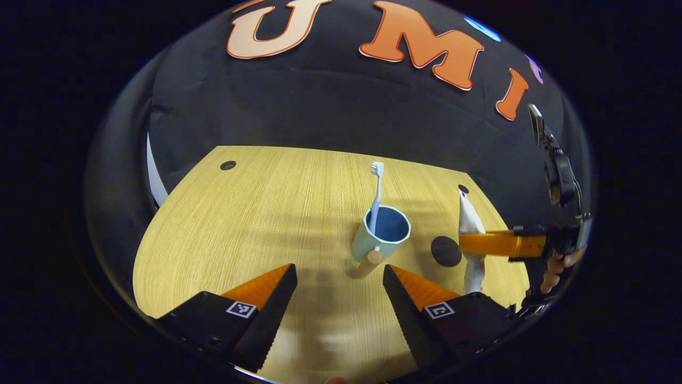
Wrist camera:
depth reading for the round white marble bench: no round white marble bench visible
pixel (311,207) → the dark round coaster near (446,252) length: 35.2 cm
